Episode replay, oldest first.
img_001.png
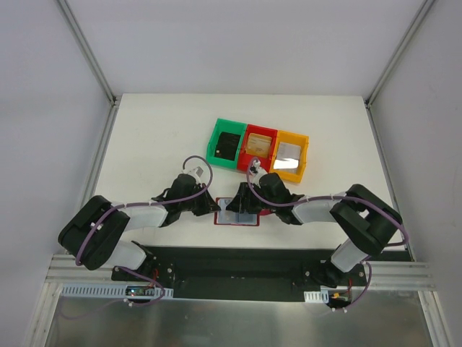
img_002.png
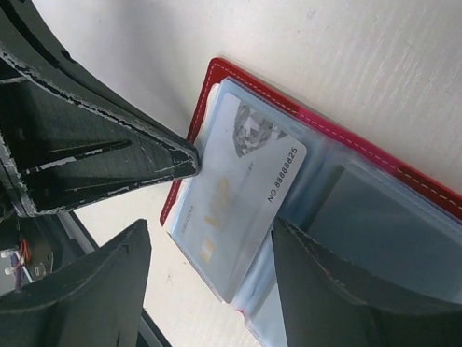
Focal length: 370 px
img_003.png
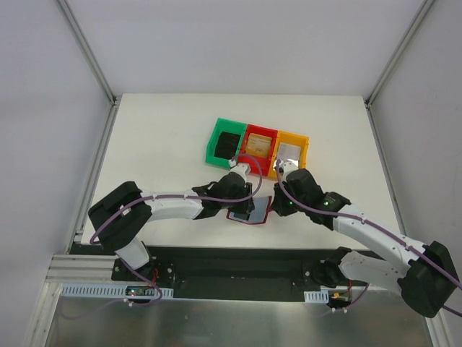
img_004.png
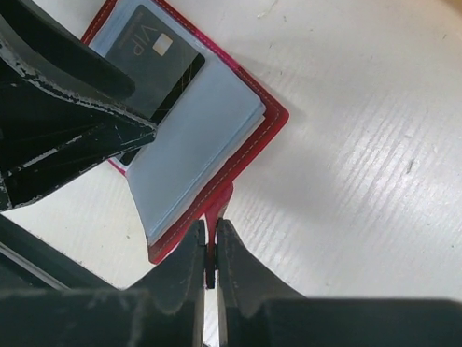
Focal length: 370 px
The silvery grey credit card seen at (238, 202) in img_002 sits 16.9 centimetres from the camera.
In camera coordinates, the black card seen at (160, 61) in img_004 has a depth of 22.0 centimetres.
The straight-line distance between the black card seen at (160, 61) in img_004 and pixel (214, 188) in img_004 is 8.4 centimetres.
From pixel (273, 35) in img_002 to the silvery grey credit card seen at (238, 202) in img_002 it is 7.5 centimetres.
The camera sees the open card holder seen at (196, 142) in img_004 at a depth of 20.7 centimetres.
